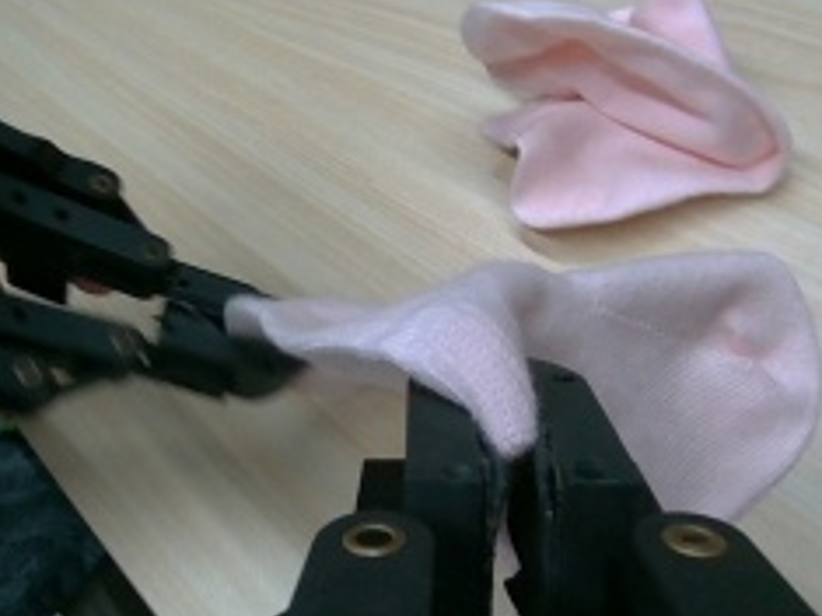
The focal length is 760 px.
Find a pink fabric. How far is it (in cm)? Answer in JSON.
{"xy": [641, 131], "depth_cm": 24.1}
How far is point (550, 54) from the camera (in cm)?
23.2
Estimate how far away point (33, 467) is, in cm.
31.7
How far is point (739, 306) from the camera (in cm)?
11.7
